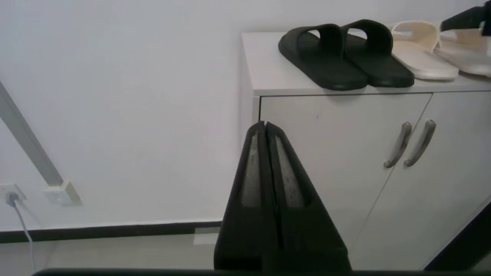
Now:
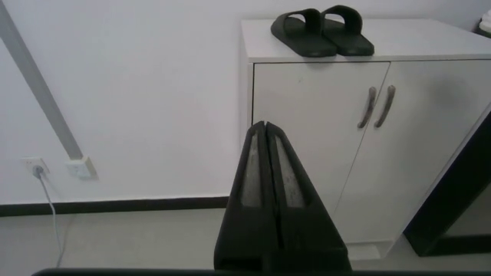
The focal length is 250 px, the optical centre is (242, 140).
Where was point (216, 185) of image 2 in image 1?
[211, 208]
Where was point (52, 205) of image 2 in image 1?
[28, 232]
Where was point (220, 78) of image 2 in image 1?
[218, 97]
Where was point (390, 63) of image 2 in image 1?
[432, 94]
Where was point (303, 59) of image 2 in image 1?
[323, 91]
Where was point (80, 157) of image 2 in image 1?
[60, 183]
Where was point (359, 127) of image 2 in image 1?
[387, 166]
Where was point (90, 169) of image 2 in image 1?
[72, 195]
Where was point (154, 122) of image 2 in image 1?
[142, 145]
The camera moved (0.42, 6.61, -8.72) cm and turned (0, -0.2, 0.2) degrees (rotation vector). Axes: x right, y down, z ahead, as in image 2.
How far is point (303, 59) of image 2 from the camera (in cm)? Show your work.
Match in image 1: (323, 91)
Lens distortion: small
Without the rotation = (323, 91) rotated by (0, 0.2, -0.2) degrees = (324, 91)
Shift in y = 91 - 59 = 32 px
Pixels from centre = 91 - 140 = -49 px
Depth = (focal length * move down - pixels from centre * move ahead) / shift = (250 * 6.61 - (-49) * (-8.72)) / 32 = (1652.5 - 427.28) / 32 = 1225.22 / 32 = 38.3 cm
